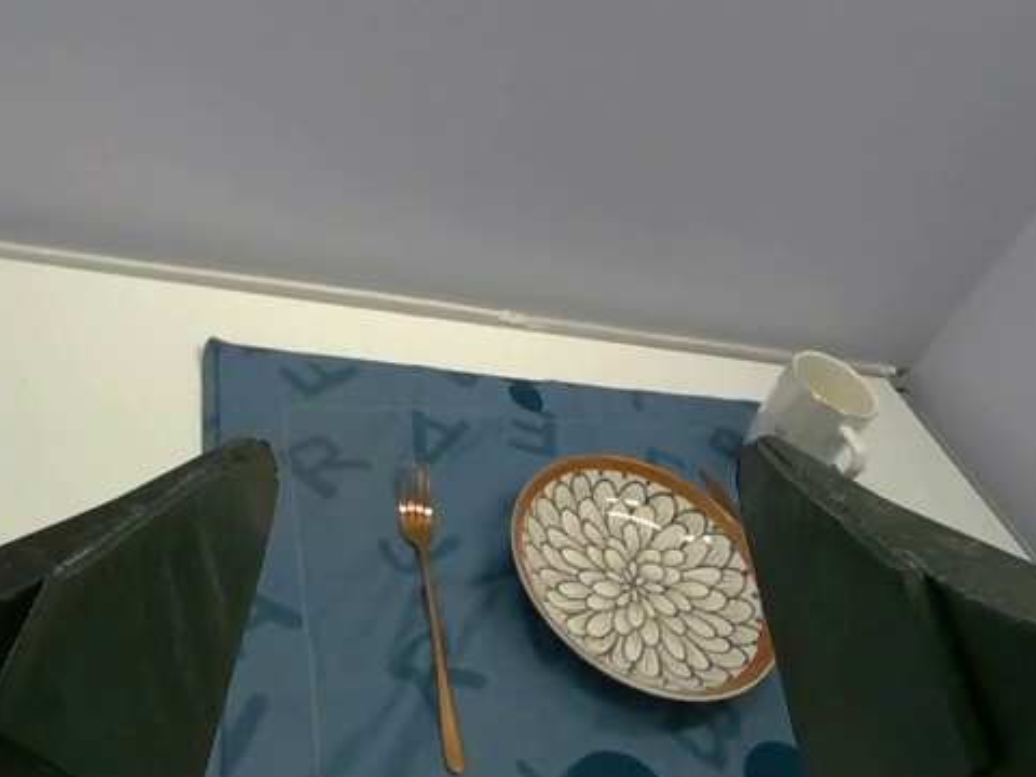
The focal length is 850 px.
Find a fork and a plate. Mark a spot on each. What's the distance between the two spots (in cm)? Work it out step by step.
Fork: at (415, 484), depth: about 60.1 cm
Plate: at (635, 568), depth: about 61.6 cm
Offset in the image plane: about 17.1 cm
Depth offset = 61.6 - 60.1 = 1.5 cm
Straight-line distance = sqrt(offset in the image plane^2 + depth offset^2) = sqrt(17.1^2 + 1.5^2) = 17.2 cm
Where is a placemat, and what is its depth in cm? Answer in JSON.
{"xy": [592, 769], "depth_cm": 49.0}
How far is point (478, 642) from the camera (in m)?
0.526
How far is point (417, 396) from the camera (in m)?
0.679
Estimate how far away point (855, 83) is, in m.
0.763
